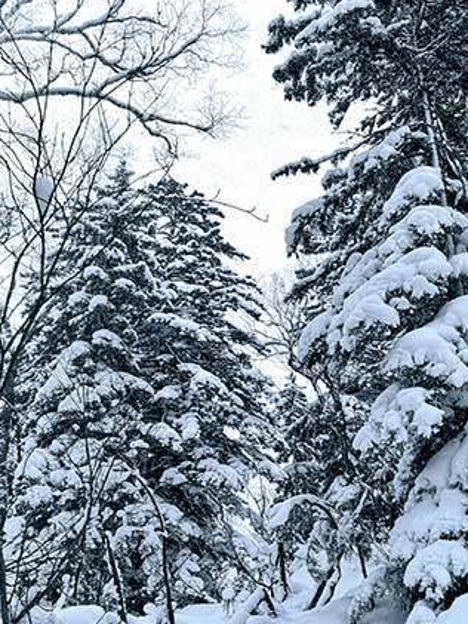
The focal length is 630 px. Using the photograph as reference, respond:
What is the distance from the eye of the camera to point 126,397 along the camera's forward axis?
1201 cm

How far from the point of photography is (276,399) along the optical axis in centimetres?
1586

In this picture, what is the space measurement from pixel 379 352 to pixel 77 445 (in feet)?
19.0

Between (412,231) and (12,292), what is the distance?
5160mm

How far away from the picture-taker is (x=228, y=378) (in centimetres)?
1429

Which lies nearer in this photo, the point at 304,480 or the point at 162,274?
the point at 304,480

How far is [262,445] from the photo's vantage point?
13.8m

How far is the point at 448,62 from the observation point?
8.59 meters

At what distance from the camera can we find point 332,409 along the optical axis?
982cm

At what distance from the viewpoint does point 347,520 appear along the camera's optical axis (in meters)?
6.93

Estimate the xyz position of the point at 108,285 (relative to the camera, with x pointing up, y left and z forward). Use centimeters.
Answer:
(51, 246, 1276)

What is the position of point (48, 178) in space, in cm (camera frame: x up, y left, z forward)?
(49, 68, 244)

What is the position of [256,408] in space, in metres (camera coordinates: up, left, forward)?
(-2.20, -0.52, 14.37)

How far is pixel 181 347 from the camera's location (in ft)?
44.1

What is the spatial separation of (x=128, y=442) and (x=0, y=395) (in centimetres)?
833

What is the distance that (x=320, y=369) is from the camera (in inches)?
319

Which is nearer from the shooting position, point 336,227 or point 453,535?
point 453,535

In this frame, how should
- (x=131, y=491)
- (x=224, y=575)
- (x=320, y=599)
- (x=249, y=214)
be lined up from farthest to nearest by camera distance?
(x=224, y=575) → (x=131, y=491) → (x=320, y=599) → (x=249, y=214)

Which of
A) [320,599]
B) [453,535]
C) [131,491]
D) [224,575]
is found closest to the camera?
[453,535]

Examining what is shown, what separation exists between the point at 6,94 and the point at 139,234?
10.4 metres

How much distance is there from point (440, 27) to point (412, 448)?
18.2ft

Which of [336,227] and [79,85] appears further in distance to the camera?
[336,227]

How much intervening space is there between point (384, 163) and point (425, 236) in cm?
144
